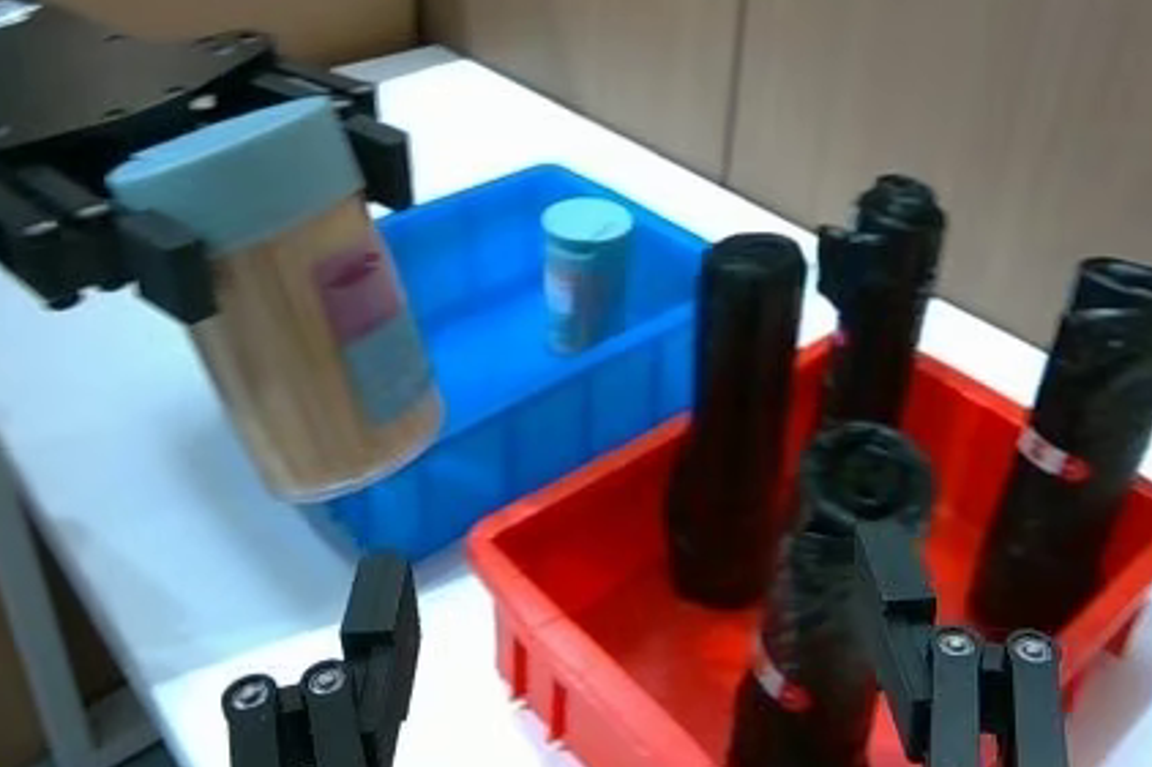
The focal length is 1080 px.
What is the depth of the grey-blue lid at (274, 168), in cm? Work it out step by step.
Physical span ≈ 4.0 cm
Opposite edges: (159, 212), (345, 142)
Apparent span = √((345 − 159)² + (212 − 142)²) = 199 px
Depth = focal length × physical span ÷ apparent span = 1080 × 4.0 ÷ 199 = 21.7 cm
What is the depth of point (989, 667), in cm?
13.5
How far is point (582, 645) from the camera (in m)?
0.356
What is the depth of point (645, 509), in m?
0.454
